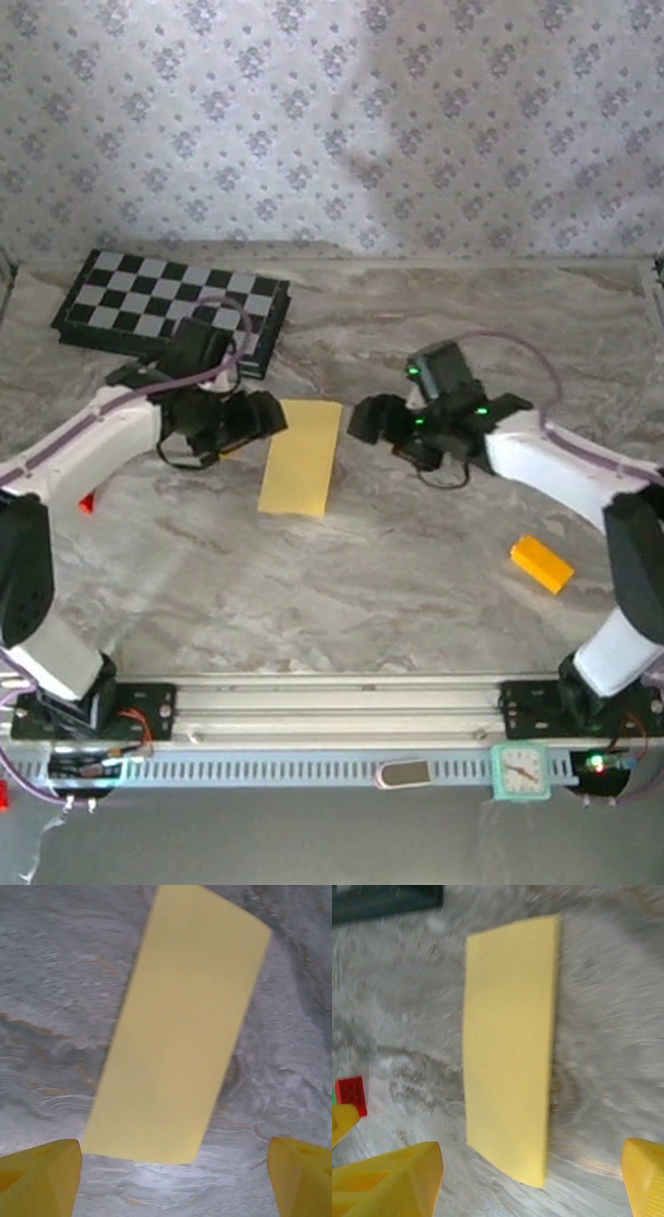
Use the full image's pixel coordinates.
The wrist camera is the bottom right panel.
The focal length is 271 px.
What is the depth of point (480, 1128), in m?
0.252
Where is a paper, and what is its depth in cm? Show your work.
Position in the image: (509, 1044)
Edge pixels: (502, 1171), (514, 923)
Span in pixels = √((514 − 502)² + (1171 − 923)²) = 248 px
Real span ≈ 20.8 cm
Distance from the camera = focal length × real span ÷ span in pixels = 271 × 20.8 ÷ 248 = 22.7 cm
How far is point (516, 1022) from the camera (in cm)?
21.2
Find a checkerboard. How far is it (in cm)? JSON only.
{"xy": [376, 902], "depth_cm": 25.7}
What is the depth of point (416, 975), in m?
0.291
